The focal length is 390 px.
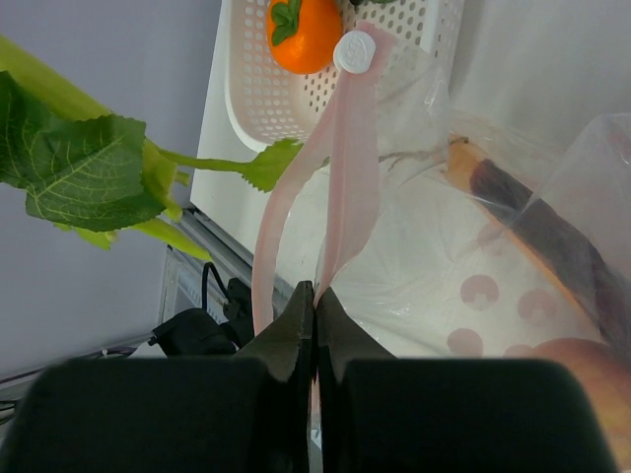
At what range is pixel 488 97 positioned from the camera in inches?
12.24

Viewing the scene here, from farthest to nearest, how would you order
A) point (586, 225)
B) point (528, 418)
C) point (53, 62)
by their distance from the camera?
point (53, 62) > point (586, 225) > point (528, 418)

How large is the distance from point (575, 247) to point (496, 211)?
62mm

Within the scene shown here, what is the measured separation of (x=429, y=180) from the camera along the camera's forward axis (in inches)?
13.40

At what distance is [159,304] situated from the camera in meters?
0.786

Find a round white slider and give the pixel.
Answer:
(355, 51)

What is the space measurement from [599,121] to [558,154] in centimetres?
3.2

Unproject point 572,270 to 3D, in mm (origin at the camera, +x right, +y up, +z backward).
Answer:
(190, -22, -287)

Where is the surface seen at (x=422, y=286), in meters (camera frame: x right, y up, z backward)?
(0.096, -0.042, -0.360)

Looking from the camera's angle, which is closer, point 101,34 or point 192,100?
point 101,34

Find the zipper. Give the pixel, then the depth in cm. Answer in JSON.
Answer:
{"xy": [345, 168], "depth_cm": 15.2}

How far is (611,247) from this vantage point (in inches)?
10.63

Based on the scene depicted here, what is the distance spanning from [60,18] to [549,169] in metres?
0.564

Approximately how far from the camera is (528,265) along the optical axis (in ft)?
0.993

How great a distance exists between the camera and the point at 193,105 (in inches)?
24.86

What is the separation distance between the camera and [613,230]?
0.875 feet

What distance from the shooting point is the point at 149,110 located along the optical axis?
0.590m

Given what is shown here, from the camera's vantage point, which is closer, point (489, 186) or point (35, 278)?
point (489, 186)

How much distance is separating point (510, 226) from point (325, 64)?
9.37 inches
